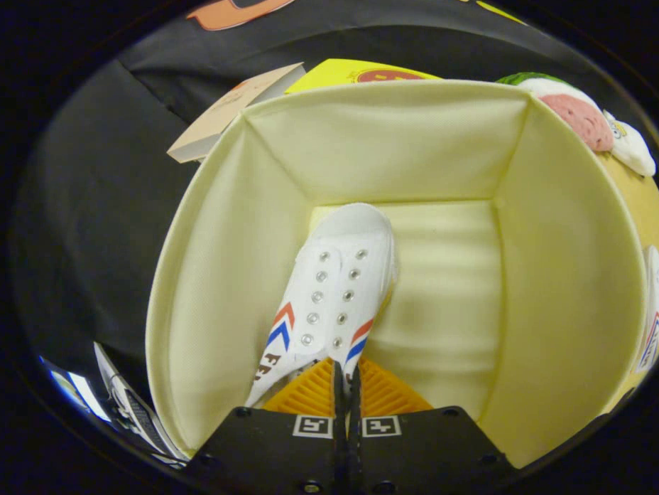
Input: How far away does the tan card-like lid at x=233, y=113 sit from the point where this was shot? (in inches)
Output: About 8.9 inches
Input: Compute the norm of the vector from the surface at x=287, y=266 to the surface at x=216, y=305. (in inches)
Output: About 3.2 inches
Input: What's the 3D distance the cream fabric storage box at x=219, y=294 to the tan card-like lid at x=233, y=113? (in inches)
Output: About 10.3 inches
